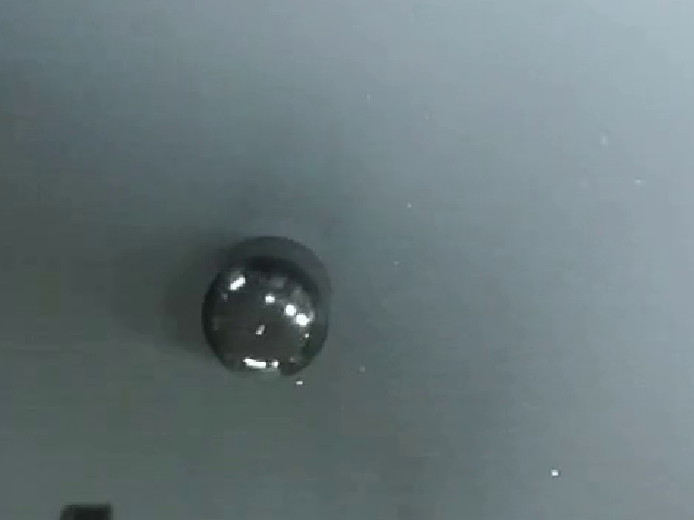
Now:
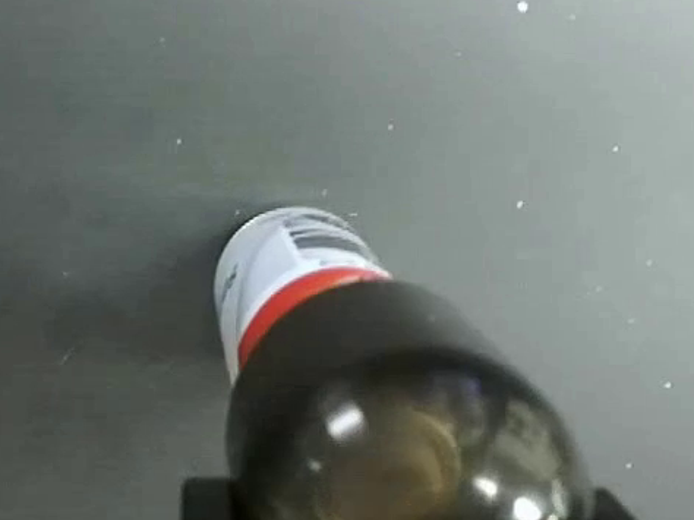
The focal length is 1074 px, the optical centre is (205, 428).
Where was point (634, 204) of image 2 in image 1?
out of view
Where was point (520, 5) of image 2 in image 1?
[556, 471]
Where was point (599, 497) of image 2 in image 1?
on the gripper
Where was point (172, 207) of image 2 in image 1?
out of view
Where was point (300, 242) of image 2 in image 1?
out of view
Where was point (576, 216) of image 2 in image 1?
out of view
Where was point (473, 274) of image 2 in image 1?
out of view
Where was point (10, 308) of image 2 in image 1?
out of view
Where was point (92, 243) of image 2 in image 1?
out of view
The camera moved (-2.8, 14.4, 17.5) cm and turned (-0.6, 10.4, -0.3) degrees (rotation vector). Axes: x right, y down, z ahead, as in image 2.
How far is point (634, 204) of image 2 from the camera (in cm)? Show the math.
Same point in image 1: out of view, so can't triangulate
Depth: about 35.3 cm
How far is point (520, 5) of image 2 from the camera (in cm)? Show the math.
Same point in image 1: (556, 471)
Lens distortion: small
Corrected for the turn = (556, 471) rotated by (0.6, -10.4, 0.3) degrees = (350, 459)
Shift in y = 459 - 5 = 454 px
Pixels from centre = 459 - 428 = 31 px
Depth = (focal length * move down - pixels from centre * move ahead) / shift = (1074 * 14.4 - 31 * 17.5) / 454 = (15465.6 - 542.5) / 454 = 14923.1 / 454 = 32.9 cm
